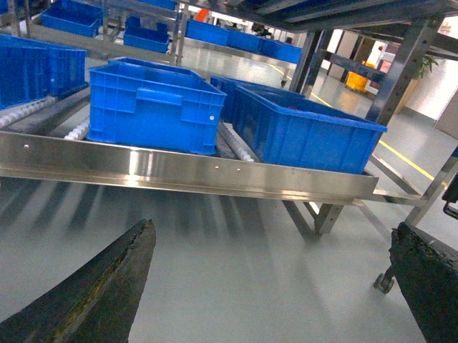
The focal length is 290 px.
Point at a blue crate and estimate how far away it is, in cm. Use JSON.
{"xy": [150, 107], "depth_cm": 63.7}
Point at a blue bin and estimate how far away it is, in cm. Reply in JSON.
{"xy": [226, 85], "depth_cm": 110.6}
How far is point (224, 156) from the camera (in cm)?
79.7
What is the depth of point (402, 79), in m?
0.81
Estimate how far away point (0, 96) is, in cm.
72.2
